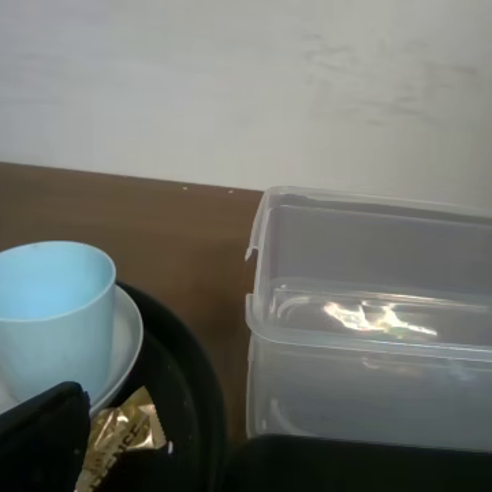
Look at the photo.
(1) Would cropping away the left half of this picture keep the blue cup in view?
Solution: No
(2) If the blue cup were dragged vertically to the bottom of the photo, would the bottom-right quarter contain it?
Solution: No
